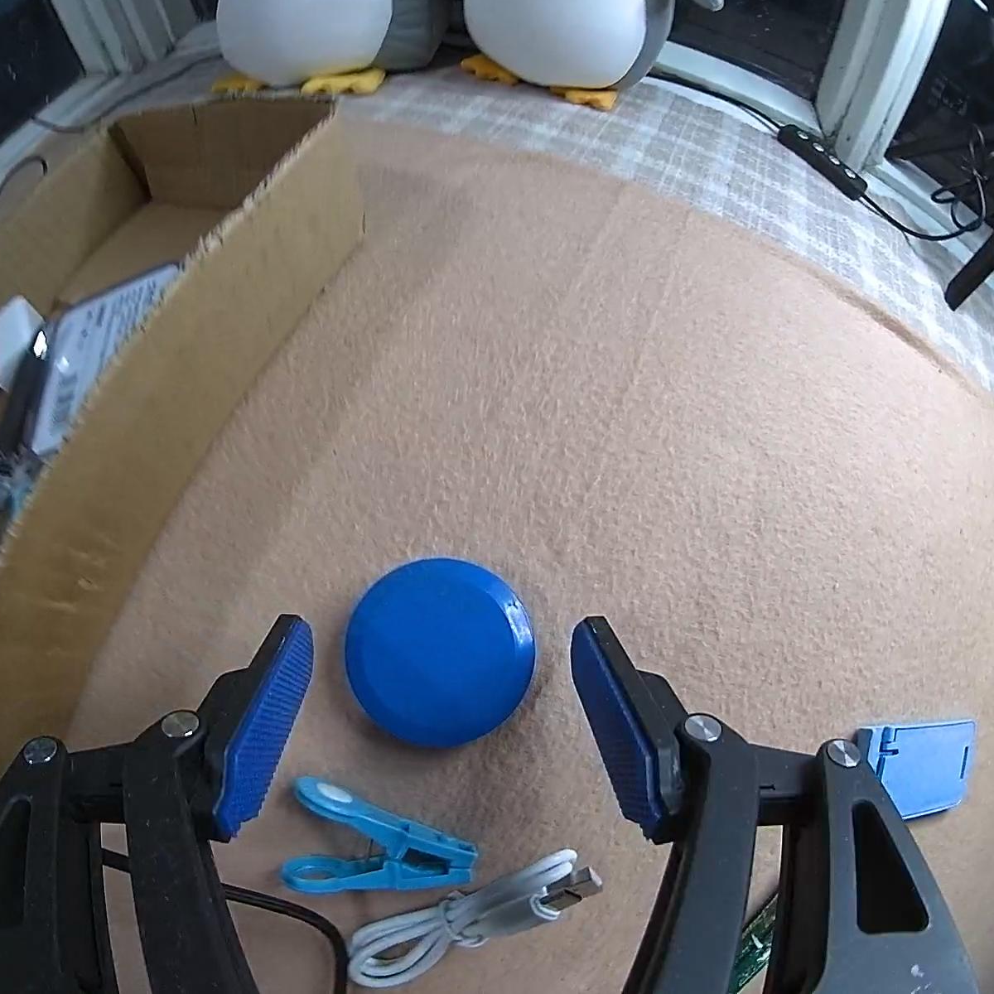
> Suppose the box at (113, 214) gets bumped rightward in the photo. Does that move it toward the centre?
yes
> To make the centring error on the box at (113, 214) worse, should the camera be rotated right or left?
right
